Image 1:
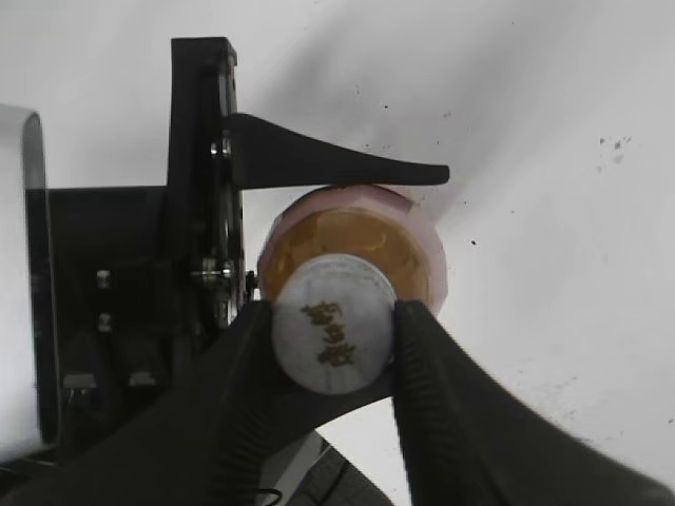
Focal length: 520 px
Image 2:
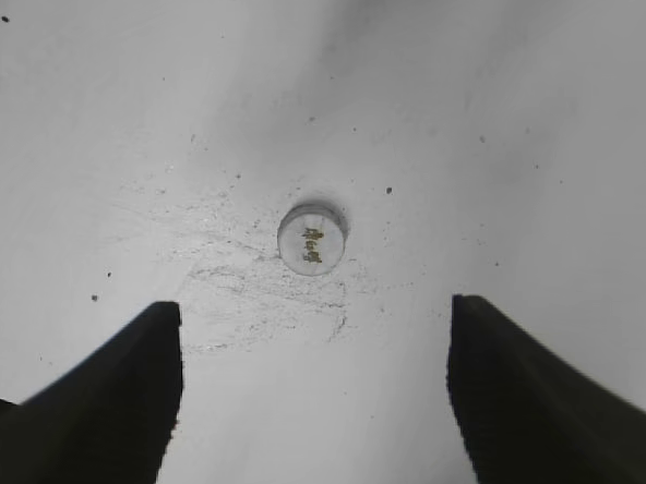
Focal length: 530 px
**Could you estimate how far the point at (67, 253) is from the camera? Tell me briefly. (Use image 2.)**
Maybe 23 centimeters.

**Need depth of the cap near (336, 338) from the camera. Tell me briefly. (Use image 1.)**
Around 10 centimeters.

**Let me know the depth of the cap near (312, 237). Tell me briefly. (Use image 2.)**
The depth is 22 centimeters.

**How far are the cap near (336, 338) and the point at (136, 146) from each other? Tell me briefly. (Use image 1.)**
It comes to 27 centimeters.

